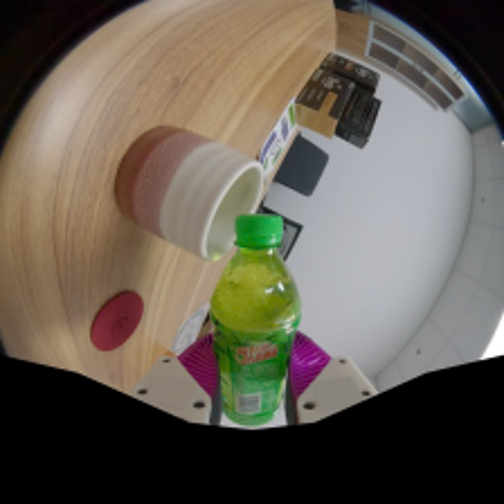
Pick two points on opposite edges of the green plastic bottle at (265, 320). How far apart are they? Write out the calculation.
True size ≈ 4.6 cm
Edge pixels: (212, 320), (298, 320)
Apparent size = 298 - 212 = 86 px
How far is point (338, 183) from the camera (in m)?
1.40
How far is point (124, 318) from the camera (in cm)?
17.8
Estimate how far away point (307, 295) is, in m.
1.63
